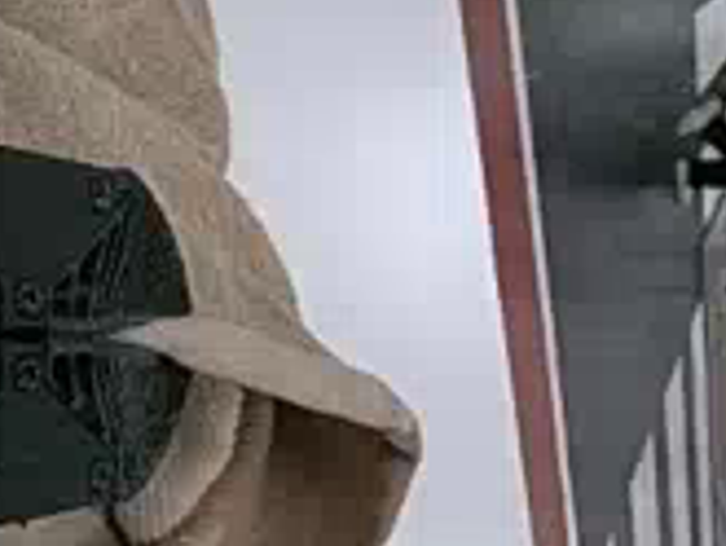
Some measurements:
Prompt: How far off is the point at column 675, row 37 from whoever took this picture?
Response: About 18.4 ft.

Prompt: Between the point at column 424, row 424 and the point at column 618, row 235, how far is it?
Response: About 13.0 ft.

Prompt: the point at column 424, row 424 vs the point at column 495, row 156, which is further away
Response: The point at column 495, row 156.

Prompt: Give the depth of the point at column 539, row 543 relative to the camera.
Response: About 10.8 ft.

